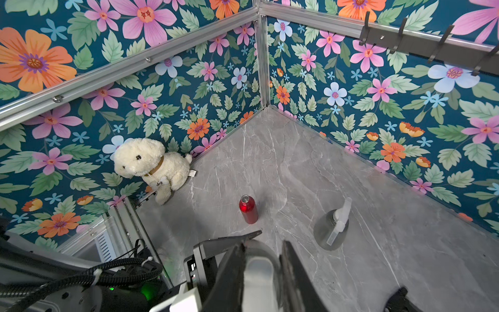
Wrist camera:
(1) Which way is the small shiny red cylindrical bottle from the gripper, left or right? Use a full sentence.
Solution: To grasp the small shiny red cylindrical bottle, the jaws have to slide left.
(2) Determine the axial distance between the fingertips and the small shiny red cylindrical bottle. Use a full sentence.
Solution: Along the gripper's pointing direction, the small shiny red cylindrical bottle lies ahead of the fingertips by 317 millimeters.
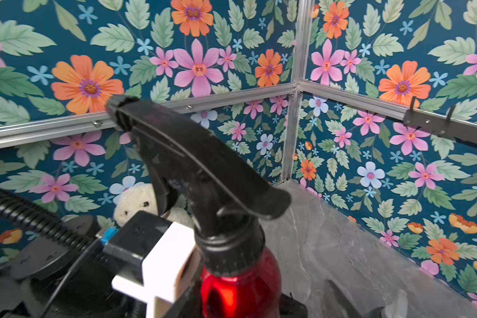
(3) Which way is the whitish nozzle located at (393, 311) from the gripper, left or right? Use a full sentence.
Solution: To grasp the whitish nozzle located at (393, 311), the jaws have to slide right.
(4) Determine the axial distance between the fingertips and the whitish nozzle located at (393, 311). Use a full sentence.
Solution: Along the gripper's pointing direction, the whitish nozzle located at (393, 311) lies ahead of the fingertips by 163 millimeters.
